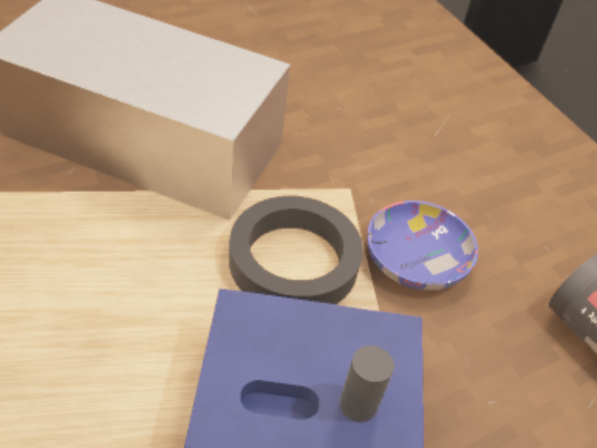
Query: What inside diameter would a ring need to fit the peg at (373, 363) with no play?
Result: Roughly 1 in
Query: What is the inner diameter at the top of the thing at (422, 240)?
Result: Roughly 3 in
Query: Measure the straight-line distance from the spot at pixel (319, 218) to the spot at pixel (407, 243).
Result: Roughly 3 in
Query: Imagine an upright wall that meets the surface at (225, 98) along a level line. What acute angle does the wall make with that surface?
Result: Roughly 90°
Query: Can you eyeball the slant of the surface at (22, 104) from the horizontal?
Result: Roughly 90°
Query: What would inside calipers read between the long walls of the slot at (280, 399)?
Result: Roughly 1 in
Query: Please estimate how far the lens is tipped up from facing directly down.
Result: Roughly 44°
